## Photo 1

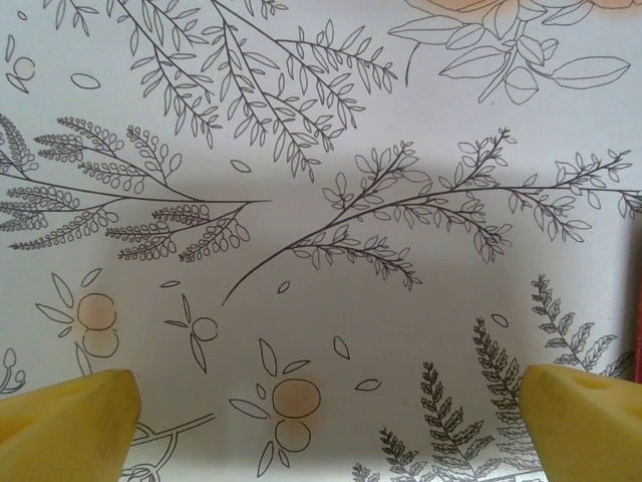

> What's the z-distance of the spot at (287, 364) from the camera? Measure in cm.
10.4
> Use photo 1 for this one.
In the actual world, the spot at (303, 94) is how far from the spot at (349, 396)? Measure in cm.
8.1
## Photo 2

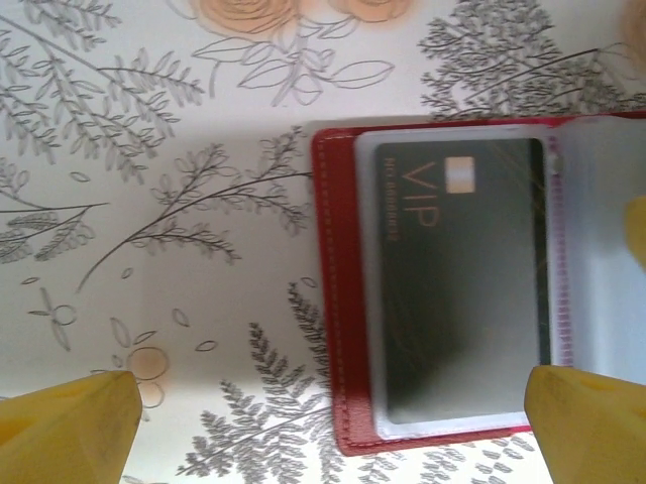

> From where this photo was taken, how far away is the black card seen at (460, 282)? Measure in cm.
12.1
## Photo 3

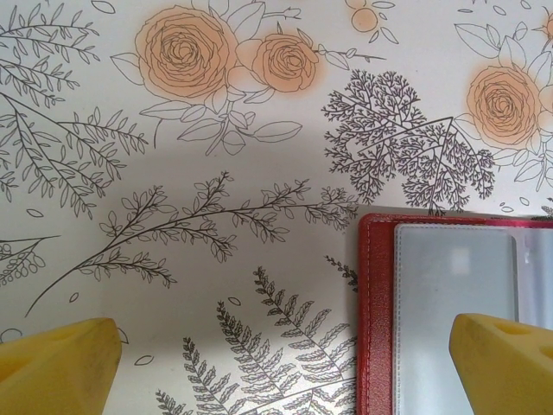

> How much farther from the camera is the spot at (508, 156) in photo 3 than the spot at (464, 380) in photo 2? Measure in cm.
3.3
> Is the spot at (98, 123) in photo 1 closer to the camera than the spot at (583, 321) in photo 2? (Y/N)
Y
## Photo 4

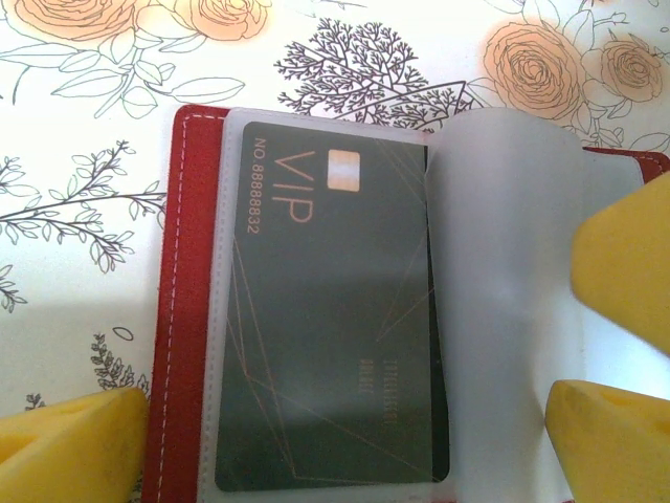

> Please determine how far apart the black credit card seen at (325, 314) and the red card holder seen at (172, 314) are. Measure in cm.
3.6
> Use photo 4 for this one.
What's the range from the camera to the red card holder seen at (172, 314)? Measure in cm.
9.6
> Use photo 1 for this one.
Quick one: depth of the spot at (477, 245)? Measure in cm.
10.4
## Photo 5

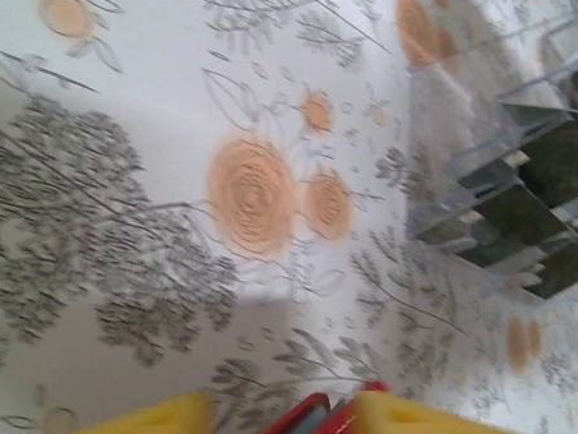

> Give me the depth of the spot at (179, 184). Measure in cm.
14.9
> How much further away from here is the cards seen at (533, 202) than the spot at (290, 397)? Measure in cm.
6.9
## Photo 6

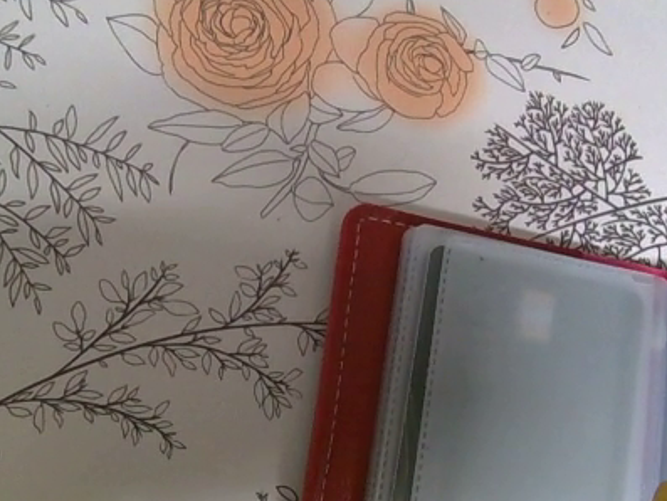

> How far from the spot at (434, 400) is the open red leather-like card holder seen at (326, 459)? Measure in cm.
2.7
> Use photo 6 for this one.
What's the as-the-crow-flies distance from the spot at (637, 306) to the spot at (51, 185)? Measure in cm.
13.7
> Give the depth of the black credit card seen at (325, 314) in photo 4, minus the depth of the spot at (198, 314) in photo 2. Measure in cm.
-2.9
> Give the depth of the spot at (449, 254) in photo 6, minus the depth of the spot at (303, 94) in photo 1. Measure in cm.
4.2
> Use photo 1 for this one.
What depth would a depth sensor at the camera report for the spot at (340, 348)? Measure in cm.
10.4
